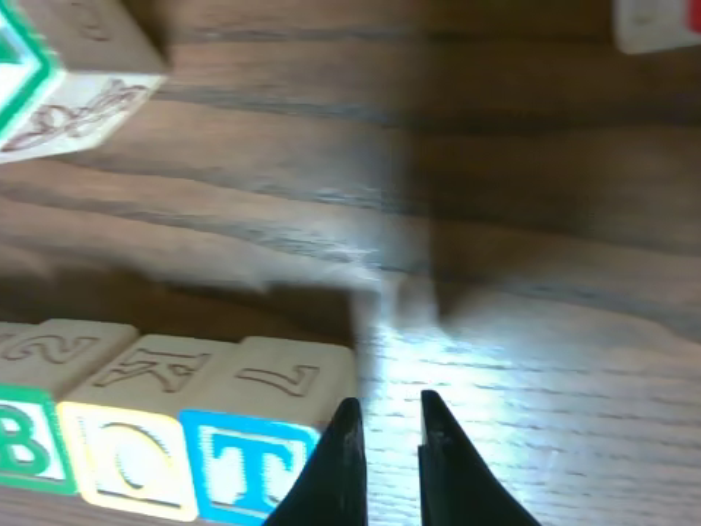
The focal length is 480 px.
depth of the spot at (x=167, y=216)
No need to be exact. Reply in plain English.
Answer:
Approximately 12 centimeters.
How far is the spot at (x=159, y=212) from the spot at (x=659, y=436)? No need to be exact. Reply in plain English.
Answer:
Looks like 13 centimeters.
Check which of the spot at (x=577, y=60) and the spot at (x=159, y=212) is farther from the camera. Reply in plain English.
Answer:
My answer is the spot at (x=159, y=212).
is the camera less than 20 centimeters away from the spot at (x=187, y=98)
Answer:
Yep
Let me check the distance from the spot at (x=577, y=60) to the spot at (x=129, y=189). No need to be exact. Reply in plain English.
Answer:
Estimated: 10 centimeters.
